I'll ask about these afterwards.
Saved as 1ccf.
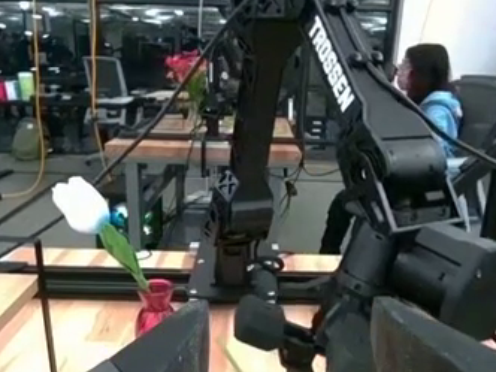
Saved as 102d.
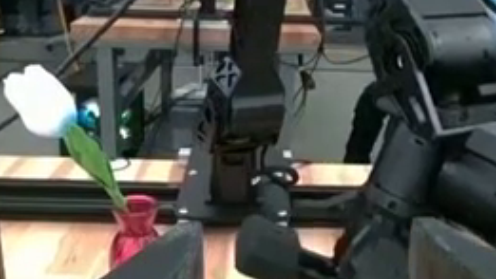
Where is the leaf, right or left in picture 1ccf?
Left.
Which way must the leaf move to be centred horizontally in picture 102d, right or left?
Right.
